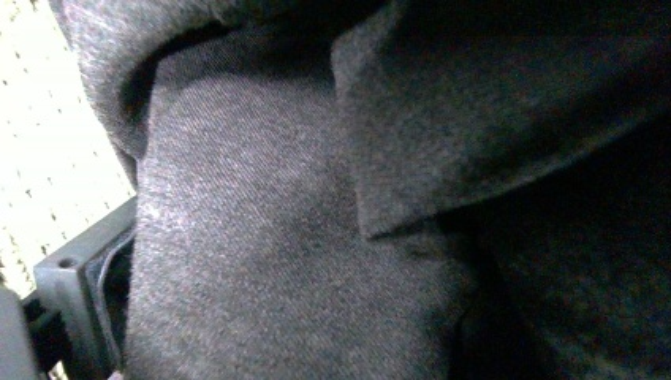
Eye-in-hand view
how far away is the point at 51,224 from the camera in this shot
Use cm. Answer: ~15.3 cm
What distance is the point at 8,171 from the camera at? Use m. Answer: ~0.157 m
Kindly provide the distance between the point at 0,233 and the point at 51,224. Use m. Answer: ~0.023 m
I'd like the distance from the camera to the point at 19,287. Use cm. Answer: ~14.9 cm
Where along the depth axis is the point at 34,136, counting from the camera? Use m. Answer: ~0.160 m
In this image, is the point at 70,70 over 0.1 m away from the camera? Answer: yes
